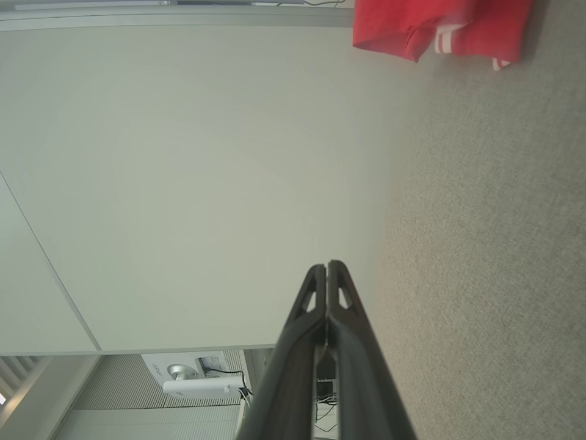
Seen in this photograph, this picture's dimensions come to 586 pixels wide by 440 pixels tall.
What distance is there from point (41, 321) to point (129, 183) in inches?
23.97

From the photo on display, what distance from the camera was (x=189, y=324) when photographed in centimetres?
103.0

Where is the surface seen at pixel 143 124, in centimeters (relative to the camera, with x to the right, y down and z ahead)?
(-34.7, -22.0, 76.1)

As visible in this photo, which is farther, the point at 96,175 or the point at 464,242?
the point at 96,175

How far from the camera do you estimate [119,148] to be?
78.6cm

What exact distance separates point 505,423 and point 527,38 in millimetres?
237

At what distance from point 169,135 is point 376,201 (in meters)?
0.537

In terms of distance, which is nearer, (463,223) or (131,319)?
(463,223)

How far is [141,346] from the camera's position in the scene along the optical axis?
1085mm

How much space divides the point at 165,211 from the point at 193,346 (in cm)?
51.9

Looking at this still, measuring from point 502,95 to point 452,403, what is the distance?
9.78 inches

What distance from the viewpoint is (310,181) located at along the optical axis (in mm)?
790

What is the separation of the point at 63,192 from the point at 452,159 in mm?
943

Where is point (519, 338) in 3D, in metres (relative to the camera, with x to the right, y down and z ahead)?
(0.135, 0.071, 0.161)

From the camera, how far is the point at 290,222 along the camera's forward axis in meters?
0.847

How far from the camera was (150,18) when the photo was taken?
0.670 meters

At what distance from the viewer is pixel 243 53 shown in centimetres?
68.2

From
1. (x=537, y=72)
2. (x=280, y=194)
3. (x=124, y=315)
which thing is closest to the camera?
(x=537, y=72)

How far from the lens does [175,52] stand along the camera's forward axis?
2.275ft

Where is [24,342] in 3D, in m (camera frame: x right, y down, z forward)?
(-0.914, 0.418, 1.060)

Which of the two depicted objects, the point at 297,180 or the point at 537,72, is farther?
the point at 297,180

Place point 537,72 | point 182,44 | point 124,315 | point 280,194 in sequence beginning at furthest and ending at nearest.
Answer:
1. point 124,315
2. point 280,194
3. point 182,44
4. point 537,72

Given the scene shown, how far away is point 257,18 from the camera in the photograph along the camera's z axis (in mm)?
652
